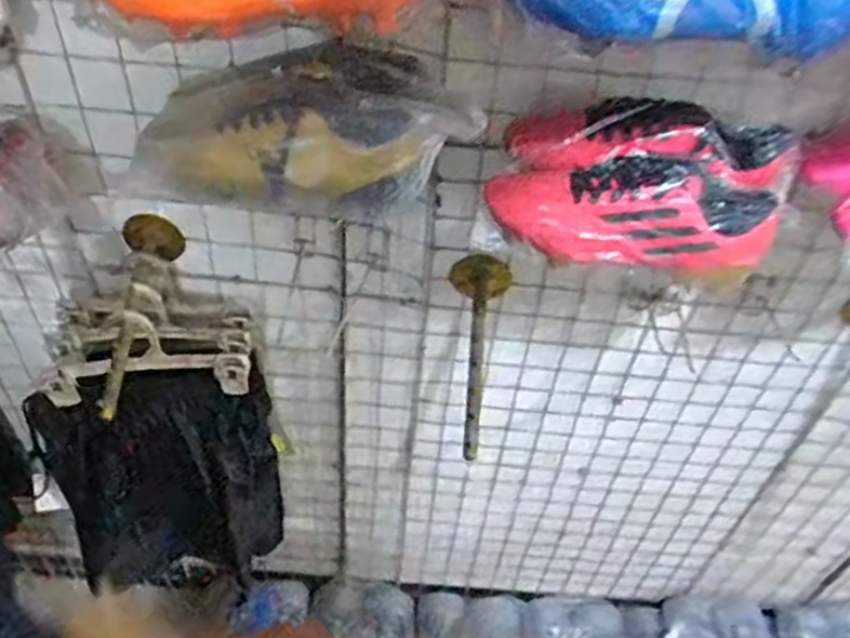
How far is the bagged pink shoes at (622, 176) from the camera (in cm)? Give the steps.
Edge pixels: (483, 186), (780, 215)
Physical size: about 27.0 cm
Apparent size = sqrt((780 - 483)^2 + (215 - 186)^2) = 298 px
Focal length: about 760 px
Depth = focal length * physical size / apparent size = 760 * 27.0 / 298 = 68.9 cm
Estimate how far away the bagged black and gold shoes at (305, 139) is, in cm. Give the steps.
Edge pixels: (163, 105), (480, 135)
Physical size: about 27.7 cm
Apparent size = sqrt((480 - 163)^2 + (135 - 105)^2) = 318 px
Depth = focal length * physical size / apparent size = 760 * 27.7 / 318 = 66.2 cm
